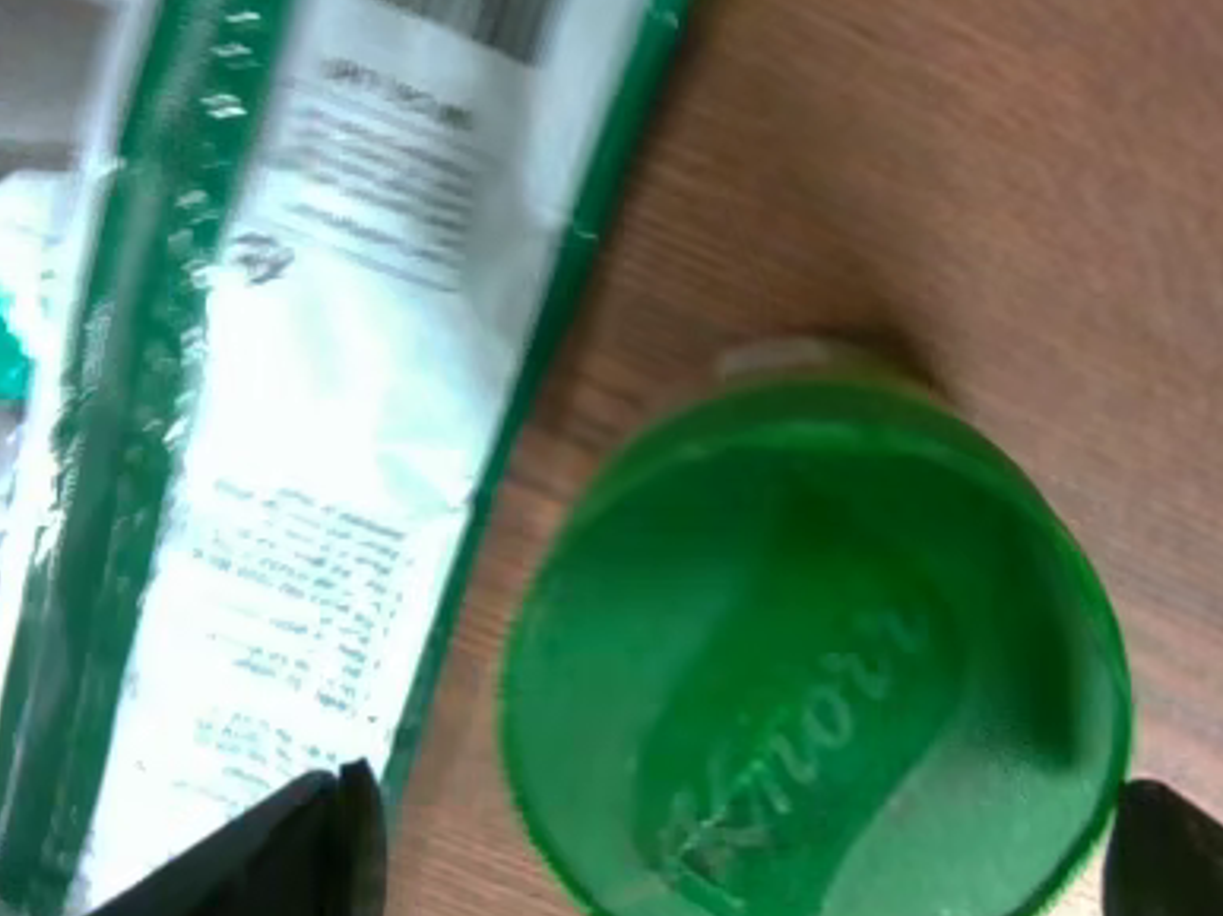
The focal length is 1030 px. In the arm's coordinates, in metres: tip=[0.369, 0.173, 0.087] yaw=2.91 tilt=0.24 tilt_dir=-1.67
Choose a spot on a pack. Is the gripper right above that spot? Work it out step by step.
Pack: pixel (255, 369)
Spot straight below the gripper: (719, 769)
Error right in the image ~ -0.079 m
Error up in the image ~ 0.035 m
Image right, in the arm's axes = (cos(yaw), sin(yaw)) = (cos(2.91), sin(2.91)) = (-0.973, 0.230)
Image up, in the arm's axes = (-sin(yaw), cos(yaw)) = (-0.230, -0.973)
Move = error right * image right + error up * image up = -0.079 * (-0.973, 0.230) + 0.035 * (-0.230, -0.973) = (0.069, -0.052) m
Target = tip + move = (0.369, 0.173) + (0.069, -0.052) = (0.438, 0.121) m
Distance to move = sqrt(0.069**2 + (-0.052)**2) = 0.086 m
Lined up (within 0.02 m)? 0.086 >= 0.02, so no
